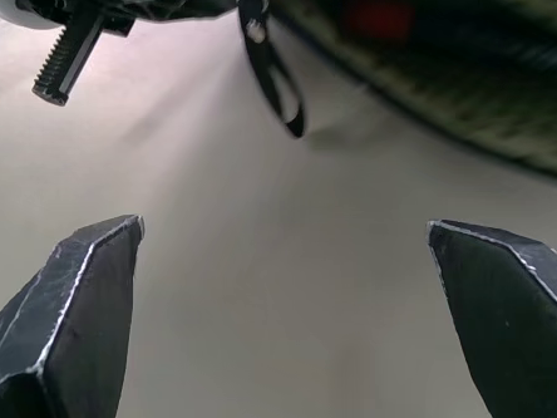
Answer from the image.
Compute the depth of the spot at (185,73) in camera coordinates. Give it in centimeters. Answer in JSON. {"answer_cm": 25.6}
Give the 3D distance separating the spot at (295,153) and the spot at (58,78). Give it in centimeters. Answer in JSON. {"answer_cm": 10.2}
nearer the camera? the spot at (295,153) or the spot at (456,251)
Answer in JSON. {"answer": "spot at (456,251)"}
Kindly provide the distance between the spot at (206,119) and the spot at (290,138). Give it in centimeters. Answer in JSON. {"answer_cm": 4.7}
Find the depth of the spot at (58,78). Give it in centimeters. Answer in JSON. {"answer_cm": 19.0}
